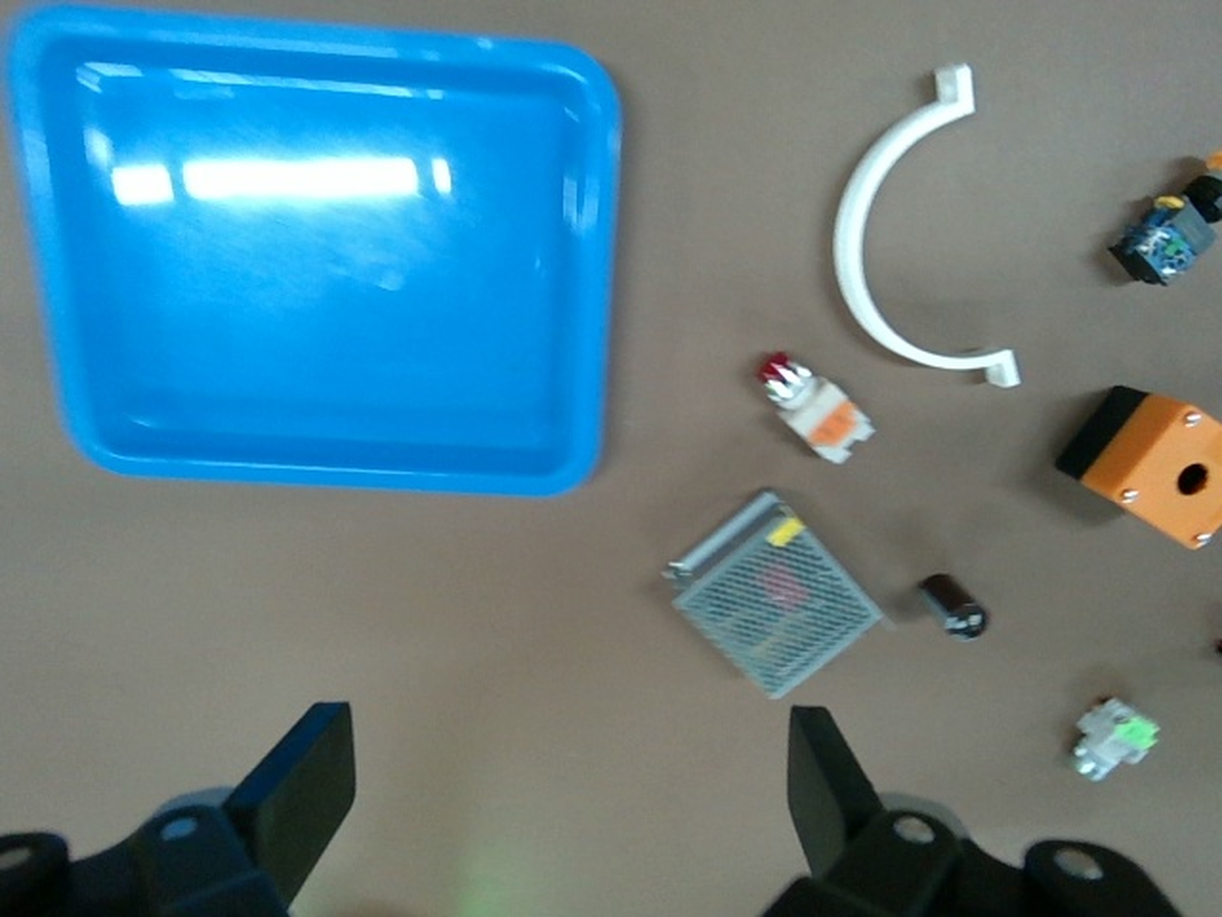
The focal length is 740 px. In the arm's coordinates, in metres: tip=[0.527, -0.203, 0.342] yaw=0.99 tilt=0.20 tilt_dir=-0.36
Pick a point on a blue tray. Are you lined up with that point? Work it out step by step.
Blue tray: at (325, 239)
Spot straight below the gripper: (577, 426)
Gap right in the picture: about -0.153 m
Gap up in the picture: about 0.118 m
Picture right, in the arm's axes = (cos(yaw), sin(yaw)) = (cos(0.99), sin(0.99)) = (0.549, 0.836)
Picture up, in the arm's axes = (-sin(yaw), cos(yaw)) = (-0.836, 0.549)
Move = gap right * picture right + gap up * picture up = -0.153 * (0.549, 0.836) + 0.118 * (-0.836, 0.549) = (-0.183, -0.063) m
New position = tip + move = (0.527, -0.203) + (-0.183, -0.063) = (0.344, -0.266) m
Distance to move = sqrt((-0.183)^2 + (-0.063)^2) = 0.194 m
Lined up (within 0.02 m)? 0.194 >= 0.02, so no
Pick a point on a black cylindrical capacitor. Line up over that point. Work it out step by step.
Black cylindrical capacitor: at (965, 619)
Spot straight below the gripper: (577, 426)
Gap right in the picture: about 0.262 m
Gap up in the picture: about -0.142 m
Picture right, in the arm's axes = (cos(yaw), sin(yaw)) = (cos(0.99), sin(0.99)) = (0.549, 0.836)
Picture up, in the arm's axes = (-sin(yaw), cos(yaw)) = (-0.836, 0.549)
Move = gap right * picture right + gap up * picture up = 0.262 * (0.549, 0.836) + (-0.142) * (-0.836, 0.549) = (0.263, 0.141) m
New position = tip + move = (0.527, -0.203) + (0.263, 0.141) = (0.790, -0.062) m
Distance to move = sqrt(0.263^2 + 0.141^2) = 0.298 m
Already lined up (within 0.02 m)? 0.298 >= 0.02, so no
